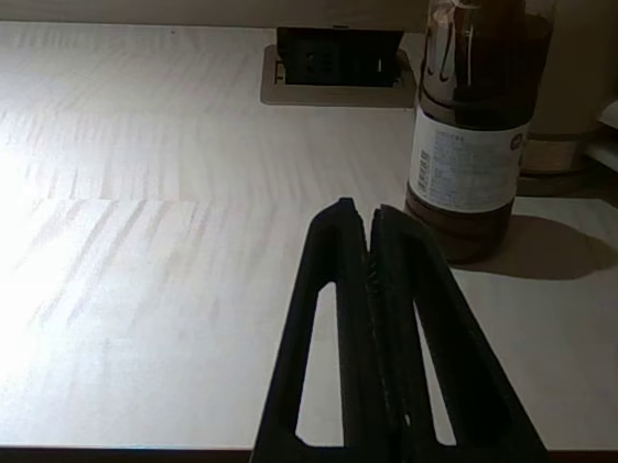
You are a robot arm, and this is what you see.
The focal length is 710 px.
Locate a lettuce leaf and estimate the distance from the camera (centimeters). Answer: Can't see any lettuce leaf
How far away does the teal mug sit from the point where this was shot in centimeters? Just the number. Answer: Not in the image
